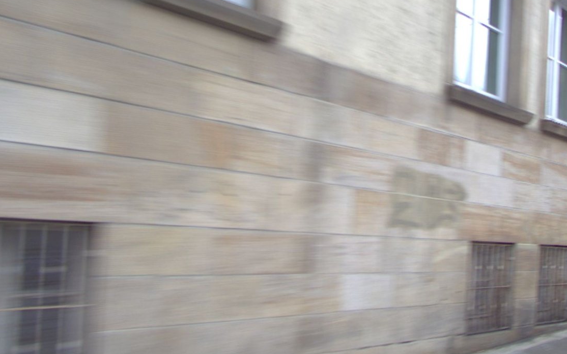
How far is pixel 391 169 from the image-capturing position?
176 inches

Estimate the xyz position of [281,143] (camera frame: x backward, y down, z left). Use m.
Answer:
(-3.83, -0.24, 0.01)

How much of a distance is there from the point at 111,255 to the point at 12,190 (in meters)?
0.62

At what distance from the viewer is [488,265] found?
18.0ft

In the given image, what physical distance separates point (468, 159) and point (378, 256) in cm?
157

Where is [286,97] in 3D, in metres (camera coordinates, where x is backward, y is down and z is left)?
(-3.89, -0.56, -0.03)

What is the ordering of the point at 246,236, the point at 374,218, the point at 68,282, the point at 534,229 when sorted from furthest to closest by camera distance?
the point at 534,229
the point at 374,218
the point at 246,236
the point at 68,282

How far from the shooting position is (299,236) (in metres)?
3.90

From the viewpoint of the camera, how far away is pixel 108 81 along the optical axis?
314 cm

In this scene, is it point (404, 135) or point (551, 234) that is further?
point (551, 234)

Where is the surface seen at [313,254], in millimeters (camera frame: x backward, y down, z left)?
(-3973, 586, -236)

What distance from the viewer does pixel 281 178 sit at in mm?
3794

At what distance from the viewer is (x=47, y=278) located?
3098 millimetres

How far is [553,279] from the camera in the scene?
6.38 metres

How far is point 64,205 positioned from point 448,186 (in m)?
3.44

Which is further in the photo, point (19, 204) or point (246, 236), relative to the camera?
point (246, 236)

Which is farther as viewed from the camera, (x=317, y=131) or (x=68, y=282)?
(x=317, y=131)

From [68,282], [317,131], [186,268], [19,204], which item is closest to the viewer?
[19,204]

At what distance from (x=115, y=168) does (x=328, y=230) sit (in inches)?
66.2

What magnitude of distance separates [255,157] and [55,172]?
50.9 inches

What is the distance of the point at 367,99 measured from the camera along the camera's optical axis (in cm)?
437

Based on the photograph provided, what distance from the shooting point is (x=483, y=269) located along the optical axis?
5.62 metres

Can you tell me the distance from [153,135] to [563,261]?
18.5 feet
